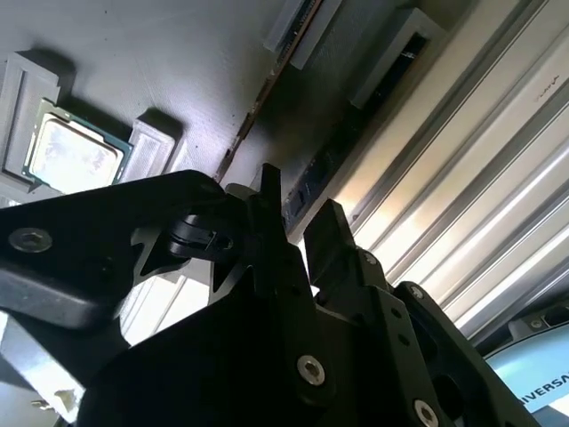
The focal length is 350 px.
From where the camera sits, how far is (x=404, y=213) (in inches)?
7.14

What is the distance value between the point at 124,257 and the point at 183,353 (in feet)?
0.08

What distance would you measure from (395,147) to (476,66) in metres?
0.05

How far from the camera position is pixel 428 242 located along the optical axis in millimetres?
190

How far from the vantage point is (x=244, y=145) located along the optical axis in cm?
15.3

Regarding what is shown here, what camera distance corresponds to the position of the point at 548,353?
0.613 feet

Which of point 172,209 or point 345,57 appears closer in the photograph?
point 172,209

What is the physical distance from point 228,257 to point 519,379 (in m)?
0.19

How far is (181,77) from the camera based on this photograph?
0.14 m

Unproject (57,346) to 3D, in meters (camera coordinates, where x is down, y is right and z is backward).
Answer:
(0.024, -0.040, -0.062)

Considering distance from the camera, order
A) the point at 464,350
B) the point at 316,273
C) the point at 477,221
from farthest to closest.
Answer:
the point at 477,221, the point at 316,273, the point at 464,350

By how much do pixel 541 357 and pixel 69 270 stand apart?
0.746 ft

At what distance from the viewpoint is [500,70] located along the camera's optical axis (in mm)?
148

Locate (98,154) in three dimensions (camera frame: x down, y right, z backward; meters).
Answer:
(-0.024, -0.077, -0.144)

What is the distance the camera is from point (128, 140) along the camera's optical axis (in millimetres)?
152

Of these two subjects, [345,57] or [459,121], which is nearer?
[345,57]

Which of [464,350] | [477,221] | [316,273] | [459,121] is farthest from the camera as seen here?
[477,221]

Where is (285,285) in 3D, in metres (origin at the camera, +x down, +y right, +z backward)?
(0.016, 0.000, -0.080)

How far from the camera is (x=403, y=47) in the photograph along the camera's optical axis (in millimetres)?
117

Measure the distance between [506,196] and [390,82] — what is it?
0.10 m

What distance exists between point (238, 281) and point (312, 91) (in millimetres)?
87

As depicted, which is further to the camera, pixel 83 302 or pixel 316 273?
pixel 316 273

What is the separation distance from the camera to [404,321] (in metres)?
0.09
